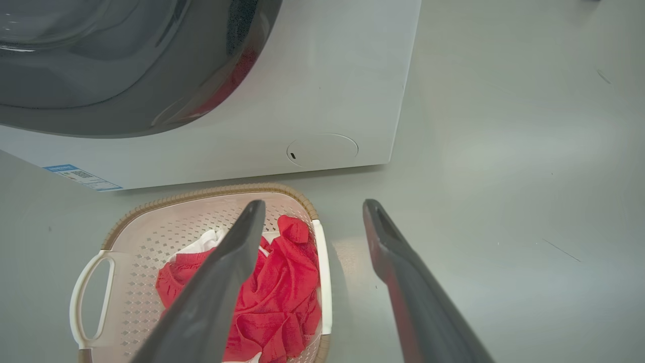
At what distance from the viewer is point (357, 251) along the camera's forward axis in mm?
393

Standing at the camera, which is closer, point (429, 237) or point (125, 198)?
point (429, 237)

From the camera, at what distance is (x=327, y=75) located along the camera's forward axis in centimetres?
26.2

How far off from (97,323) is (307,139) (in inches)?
19.70

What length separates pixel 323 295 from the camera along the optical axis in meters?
0.219

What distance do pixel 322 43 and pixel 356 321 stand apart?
344 mm

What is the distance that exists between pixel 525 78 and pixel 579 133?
0.473 feet

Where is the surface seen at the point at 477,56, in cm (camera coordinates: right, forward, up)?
(32.1, 51.2, 30.2)

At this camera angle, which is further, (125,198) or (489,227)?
(125,198)

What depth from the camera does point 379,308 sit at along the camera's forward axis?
0.358m

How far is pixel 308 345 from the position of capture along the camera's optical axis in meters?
0.311

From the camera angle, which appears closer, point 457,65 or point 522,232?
point 522,232

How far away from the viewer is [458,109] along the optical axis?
0.469m

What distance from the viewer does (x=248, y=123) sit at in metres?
0.323

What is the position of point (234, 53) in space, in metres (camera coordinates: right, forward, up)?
(-0.073, 0.203, 0.121)

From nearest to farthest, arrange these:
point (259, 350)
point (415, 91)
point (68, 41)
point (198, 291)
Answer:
1. point (198, 291)
2. point (68, 41)
3. point (259, 350)
4. point (415, 91)

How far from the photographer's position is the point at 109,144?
0.355 m

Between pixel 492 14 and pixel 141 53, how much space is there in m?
0.708

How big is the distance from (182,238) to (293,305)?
0.677ft

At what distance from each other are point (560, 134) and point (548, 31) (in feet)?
0.893

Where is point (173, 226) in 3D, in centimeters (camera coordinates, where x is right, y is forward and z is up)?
(-21.8, 36.4, -3.6)

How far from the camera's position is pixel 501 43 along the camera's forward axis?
515 mm

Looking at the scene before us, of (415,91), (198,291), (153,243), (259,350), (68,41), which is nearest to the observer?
(198,291)
